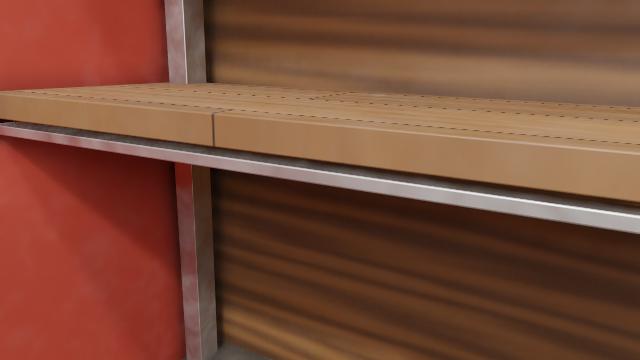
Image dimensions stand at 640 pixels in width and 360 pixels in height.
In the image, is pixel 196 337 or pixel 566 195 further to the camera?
pixel 196 337

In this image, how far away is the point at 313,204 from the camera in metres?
0.799

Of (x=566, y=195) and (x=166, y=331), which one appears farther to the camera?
(x=166, y=331)

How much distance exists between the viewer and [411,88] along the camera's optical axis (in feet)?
2.221

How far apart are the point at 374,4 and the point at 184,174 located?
428 millimetres

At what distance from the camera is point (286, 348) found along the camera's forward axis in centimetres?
90.3

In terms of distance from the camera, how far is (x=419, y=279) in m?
0.741

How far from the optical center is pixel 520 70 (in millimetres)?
607

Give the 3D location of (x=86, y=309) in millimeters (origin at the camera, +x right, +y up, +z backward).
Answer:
(-359, -199, -697)

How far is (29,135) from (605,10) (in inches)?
27.37

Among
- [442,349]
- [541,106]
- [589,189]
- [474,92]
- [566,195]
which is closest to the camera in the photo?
[589,189]

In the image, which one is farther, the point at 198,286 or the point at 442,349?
the point at 198,286

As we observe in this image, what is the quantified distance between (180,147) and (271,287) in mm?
514

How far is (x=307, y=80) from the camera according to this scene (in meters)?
0.750

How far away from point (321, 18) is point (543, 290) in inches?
20.80

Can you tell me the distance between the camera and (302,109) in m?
0.429

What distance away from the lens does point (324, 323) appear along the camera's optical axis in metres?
0.847

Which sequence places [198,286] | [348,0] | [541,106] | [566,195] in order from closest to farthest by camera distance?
[566,195], [541,106], [348,0], [198,286]

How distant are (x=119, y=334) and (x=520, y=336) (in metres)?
0.646

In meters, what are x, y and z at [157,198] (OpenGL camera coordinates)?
(-0.286, -0.033, -0.798)

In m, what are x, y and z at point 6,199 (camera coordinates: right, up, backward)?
(-0.393, -0.024, -0.569)

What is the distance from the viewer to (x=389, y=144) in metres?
0.324

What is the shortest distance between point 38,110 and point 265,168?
29.1 centimetres
